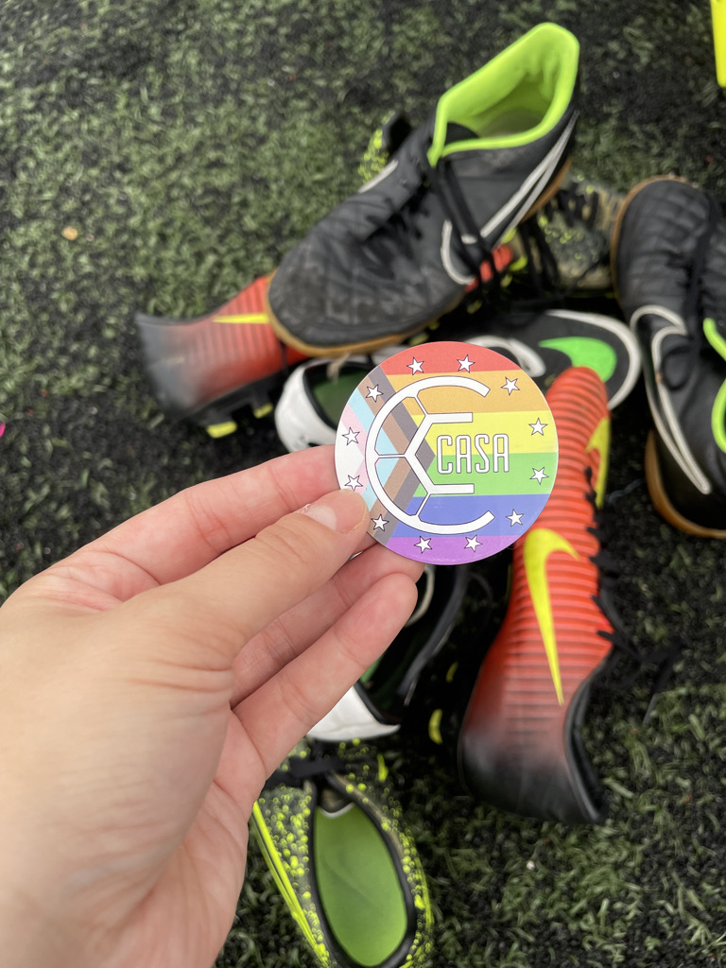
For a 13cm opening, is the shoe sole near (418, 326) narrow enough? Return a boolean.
True
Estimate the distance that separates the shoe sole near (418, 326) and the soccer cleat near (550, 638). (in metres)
Roughly 0.204m.
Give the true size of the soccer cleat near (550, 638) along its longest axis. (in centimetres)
Roughly 25.7cm.
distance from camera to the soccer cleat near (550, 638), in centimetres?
Roughly 44.1cm.
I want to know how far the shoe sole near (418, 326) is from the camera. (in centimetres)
Roughly 48.2cm.
